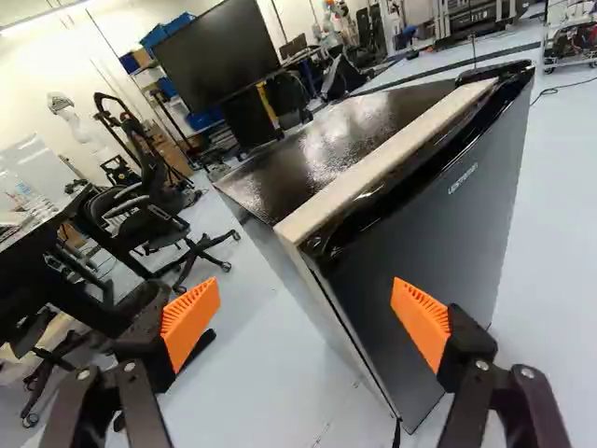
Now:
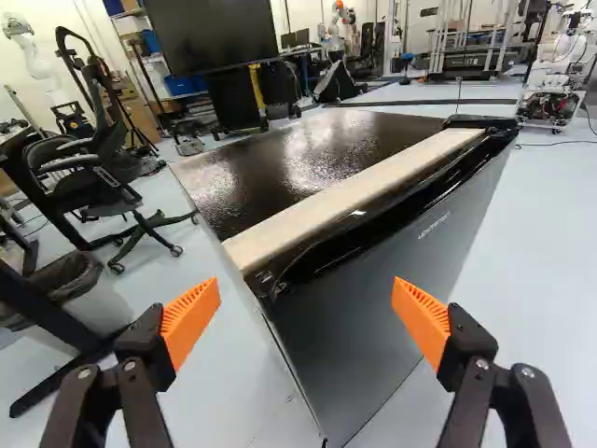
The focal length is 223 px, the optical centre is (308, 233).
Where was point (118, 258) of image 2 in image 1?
[179, 281]
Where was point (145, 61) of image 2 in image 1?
[167, 106]
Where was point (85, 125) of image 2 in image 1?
[130, 174]
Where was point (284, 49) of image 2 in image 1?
[284, 59]
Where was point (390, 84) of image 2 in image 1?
[397, 62]
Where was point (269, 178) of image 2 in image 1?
[299, 172]
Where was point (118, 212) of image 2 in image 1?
[173, 241]
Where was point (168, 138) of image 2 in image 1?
[199, 170]
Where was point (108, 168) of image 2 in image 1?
[158, 204]
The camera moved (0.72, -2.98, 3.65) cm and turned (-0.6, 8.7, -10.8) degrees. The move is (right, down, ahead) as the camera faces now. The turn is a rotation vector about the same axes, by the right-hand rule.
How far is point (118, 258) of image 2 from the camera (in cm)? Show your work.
Match in image 1: (179, 281)
Lens distortion: small
Corrected for the turn = (179, 281) rotated by (0.6, -8.7, 10.8) degrees = (122, 253)
Shift in y = 253 − 258 = -5 px, too small to triangulate
Estimated depth ≈ 142.5 cm
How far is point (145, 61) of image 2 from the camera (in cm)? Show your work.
Match in image 1: (167, 106)
Lens distortion: small
Corrected for the turn = (167, 106) rotated by (0.6, -8.7, 10.8) degrees = (144, 58)
Shift in y = 58 − 61 = -3 px, too small to triangulate
Estimated depth ≈ 321.2 cm
